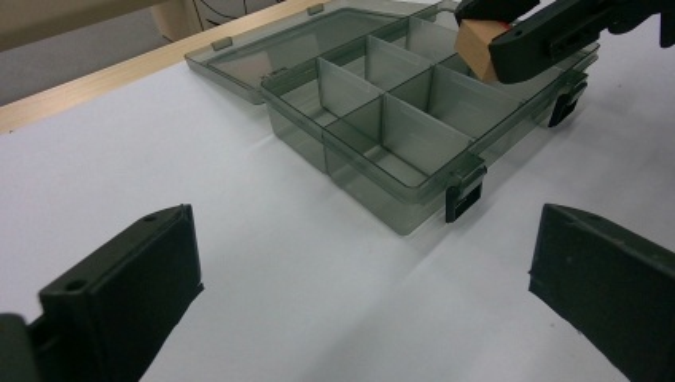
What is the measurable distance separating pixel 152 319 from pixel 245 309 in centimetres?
9.7

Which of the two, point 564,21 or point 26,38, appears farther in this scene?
point 26,38

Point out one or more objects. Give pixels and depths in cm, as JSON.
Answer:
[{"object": "open box", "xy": [414, 120], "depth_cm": 19.9}]

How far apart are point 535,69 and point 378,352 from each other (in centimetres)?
14.0

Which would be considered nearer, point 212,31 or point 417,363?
point 417,363

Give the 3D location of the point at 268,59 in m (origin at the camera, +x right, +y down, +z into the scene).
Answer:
(-0.066, -0.125, 0.328)

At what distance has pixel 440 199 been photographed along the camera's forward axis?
18.3 cm

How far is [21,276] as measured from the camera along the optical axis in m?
0.18

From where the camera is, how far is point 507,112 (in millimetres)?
204

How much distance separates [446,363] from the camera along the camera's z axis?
0.478ft

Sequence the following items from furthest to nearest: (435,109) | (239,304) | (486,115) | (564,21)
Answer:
(435,109) → (486,115) → (239,304) → (564,21)

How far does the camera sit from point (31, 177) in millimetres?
234

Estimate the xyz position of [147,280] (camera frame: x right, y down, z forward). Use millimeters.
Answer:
(-39, 19, 71)

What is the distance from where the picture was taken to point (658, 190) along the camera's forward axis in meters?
0.20

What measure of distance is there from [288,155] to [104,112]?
0.17m

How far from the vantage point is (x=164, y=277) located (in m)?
0.07

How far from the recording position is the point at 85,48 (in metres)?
1.89
